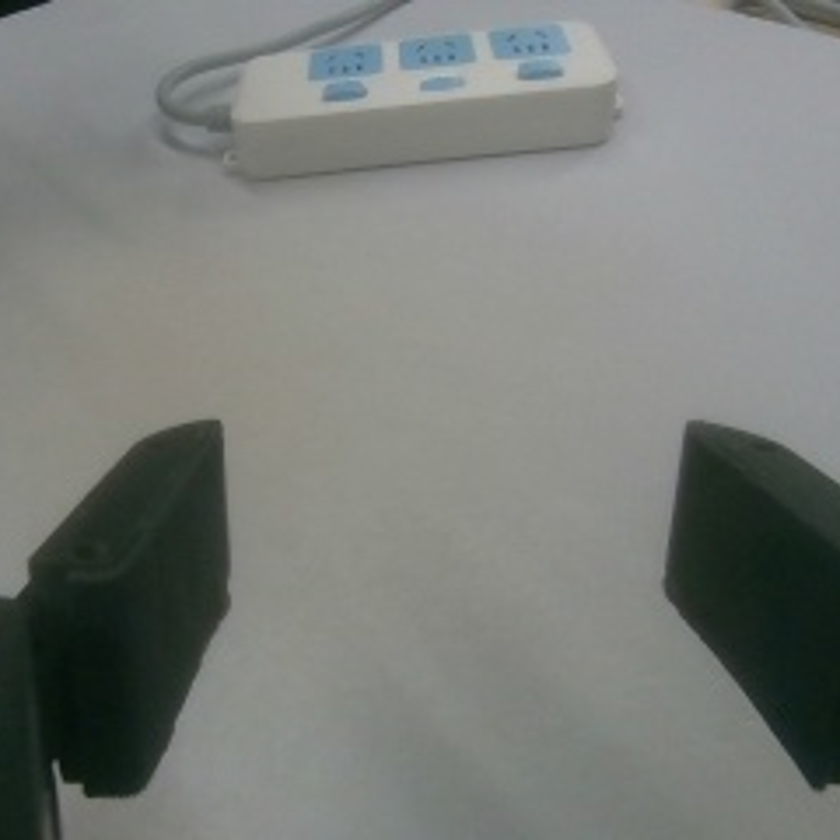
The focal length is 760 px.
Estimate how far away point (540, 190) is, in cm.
30.7
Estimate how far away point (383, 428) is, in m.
0.234
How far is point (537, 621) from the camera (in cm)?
18.9
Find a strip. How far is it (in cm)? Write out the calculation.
Position in the image: (425, 99)
Edges: (232, 119), (618, 78)
Size in pixels = sqrt((618 - 232)^2 + (119 - 78)^2) = 388 px
True size ≈ 16.2 cm
Distance from the camera = focal length * true size / size in pixels = 760 * 16.2 / 388 = 31.7 cm
